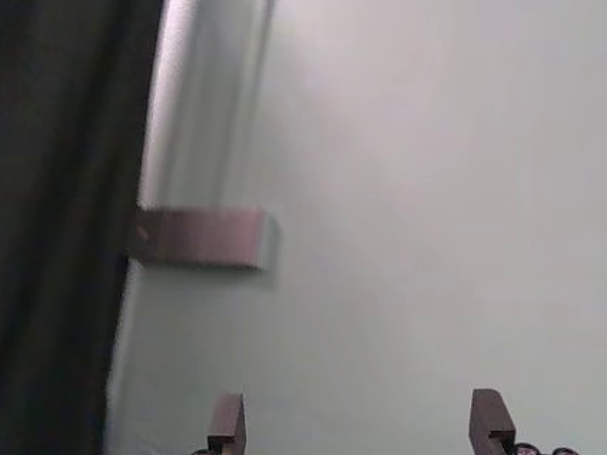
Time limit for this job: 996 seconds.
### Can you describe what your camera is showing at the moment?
I see a plain, pale grey-green surface filling most of the view, with a dark, fabric-like area along the left edge. A brownish-pink rectangular block sits beside the dark area, and the tips of my two gripper fingers show at the bottom. The picture is rather blurry.

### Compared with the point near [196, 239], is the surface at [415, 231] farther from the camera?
no

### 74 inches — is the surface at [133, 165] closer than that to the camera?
yes

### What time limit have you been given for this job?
996 seconds

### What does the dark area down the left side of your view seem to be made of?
It looks like dark cloth, though the blur makes it hard to be certain.

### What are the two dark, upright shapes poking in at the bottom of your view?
My gripper's fingers

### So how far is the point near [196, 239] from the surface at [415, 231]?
approx. 13.2 inches

